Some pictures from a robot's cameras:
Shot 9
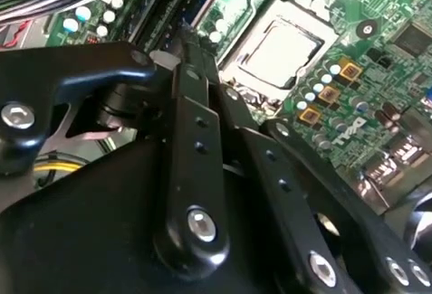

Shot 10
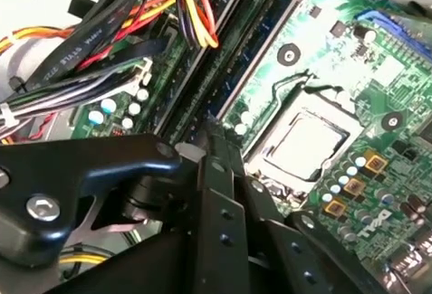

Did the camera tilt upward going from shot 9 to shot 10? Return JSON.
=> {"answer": "yes"}
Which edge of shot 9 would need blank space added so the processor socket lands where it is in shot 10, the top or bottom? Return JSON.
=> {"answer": "top"}
